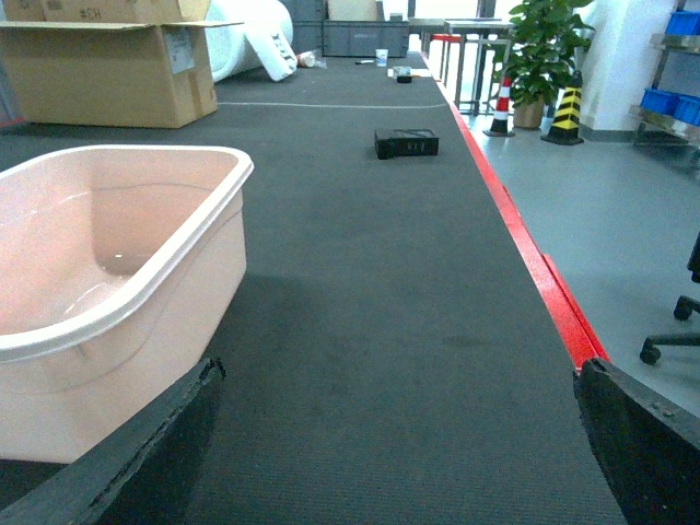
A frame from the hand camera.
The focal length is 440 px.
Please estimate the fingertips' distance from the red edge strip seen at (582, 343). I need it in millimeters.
402
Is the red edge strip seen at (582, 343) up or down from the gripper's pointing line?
down
